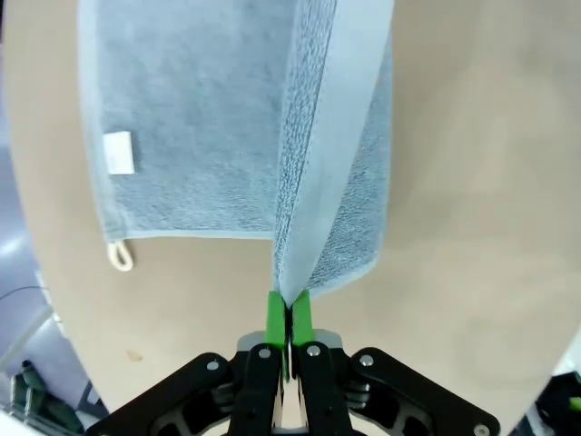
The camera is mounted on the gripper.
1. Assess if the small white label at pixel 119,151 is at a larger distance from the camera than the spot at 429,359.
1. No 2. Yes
1. No
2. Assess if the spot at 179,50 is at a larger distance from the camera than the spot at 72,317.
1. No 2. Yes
1. No
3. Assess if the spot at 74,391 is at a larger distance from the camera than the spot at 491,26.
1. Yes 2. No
1. Yes
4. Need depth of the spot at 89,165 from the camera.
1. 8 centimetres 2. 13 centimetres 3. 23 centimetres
3. 23 centimetres
